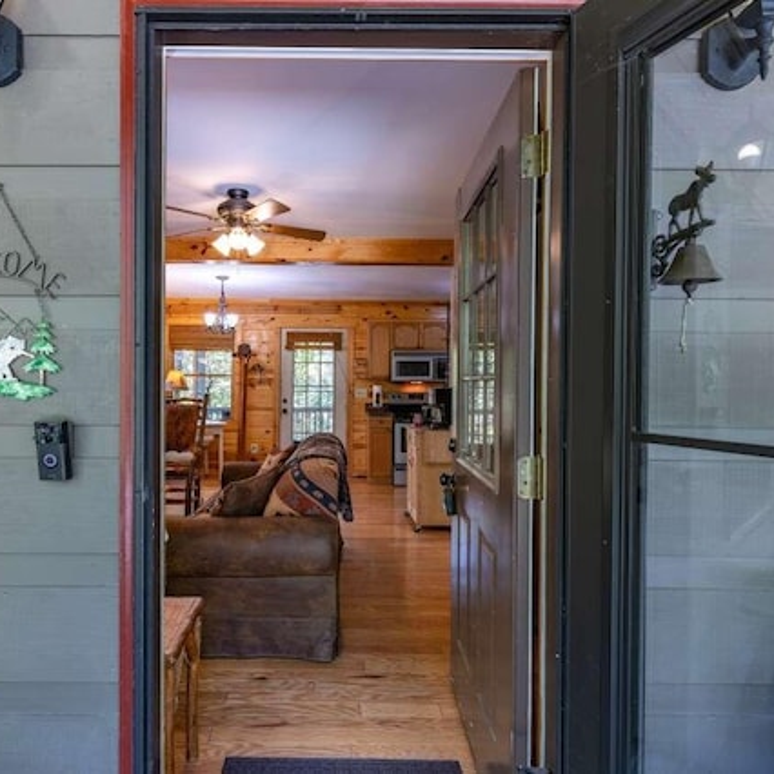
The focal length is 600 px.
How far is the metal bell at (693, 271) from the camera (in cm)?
109.6
